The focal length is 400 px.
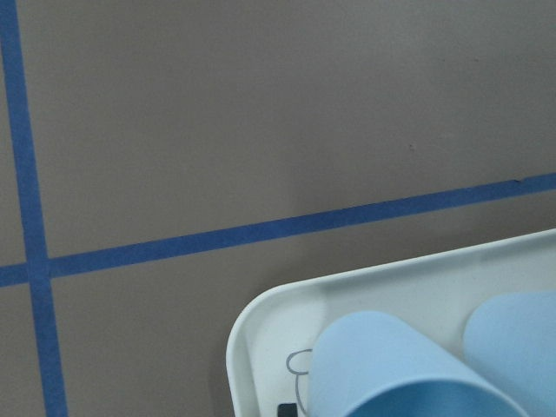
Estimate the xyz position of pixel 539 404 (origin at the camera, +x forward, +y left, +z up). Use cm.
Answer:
(15.1, -9.8, -7.3)

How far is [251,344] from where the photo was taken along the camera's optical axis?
0.664ft

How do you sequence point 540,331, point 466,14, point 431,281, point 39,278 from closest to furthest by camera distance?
point 540,331, point 39,278, point 431,281, point 466,14

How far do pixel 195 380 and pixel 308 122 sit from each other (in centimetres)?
14.8

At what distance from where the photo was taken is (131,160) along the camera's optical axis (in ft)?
0.69

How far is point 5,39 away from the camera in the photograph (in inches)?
8.24

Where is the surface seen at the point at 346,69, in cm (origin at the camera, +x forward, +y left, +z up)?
(23.2, -3.9, 8.1)

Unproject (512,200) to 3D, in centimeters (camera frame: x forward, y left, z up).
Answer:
(23.5, -13.7, 0.6)

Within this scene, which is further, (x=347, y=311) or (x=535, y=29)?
(x=535, y=29)

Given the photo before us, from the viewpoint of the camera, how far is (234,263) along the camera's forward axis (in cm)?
21.0

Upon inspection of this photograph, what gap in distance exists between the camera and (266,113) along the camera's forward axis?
8.76 inches

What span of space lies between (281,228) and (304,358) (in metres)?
0.07

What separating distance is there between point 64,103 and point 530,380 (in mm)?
248

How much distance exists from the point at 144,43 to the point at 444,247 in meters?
0.20

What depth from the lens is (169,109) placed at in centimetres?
21.6

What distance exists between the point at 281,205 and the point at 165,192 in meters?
0.06

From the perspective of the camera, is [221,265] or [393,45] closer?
[221,265]

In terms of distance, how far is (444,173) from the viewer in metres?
0.23

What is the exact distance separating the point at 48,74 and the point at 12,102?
0.02 meters

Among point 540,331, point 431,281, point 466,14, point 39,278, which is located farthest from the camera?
point 466,14

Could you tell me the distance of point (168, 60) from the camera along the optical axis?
0.22 metres

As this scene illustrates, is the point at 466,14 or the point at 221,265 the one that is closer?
the point at 221,265

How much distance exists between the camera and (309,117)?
0.23 meters
